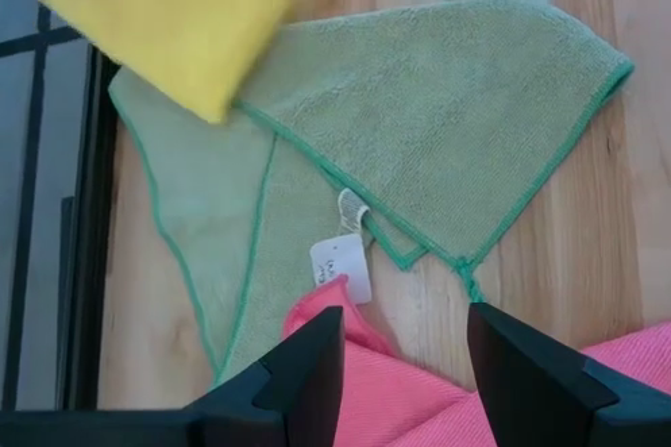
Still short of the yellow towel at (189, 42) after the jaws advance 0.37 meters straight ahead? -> Nope.
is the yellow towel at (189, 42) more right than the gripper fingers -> Nope.
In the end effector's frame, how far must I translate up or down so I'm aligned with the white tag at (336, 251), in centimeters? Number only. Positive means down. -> 4.7
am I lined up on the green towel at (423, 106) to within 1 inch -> Nope.
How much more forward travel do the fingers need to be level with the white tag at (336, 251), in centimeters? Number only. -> 17.7
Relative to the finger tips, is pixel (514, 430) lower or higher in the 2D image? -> Lower.
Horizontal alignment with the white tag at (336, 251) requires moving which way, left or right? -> left
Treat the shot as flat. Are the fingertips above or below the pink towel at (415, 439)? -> Above.
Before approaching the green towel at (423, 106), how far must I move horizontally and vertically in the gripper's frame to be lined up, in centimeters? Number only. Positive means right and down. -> 2.9, -4.5
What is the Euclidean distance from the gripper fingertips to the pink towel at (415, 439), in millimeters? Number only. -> 192
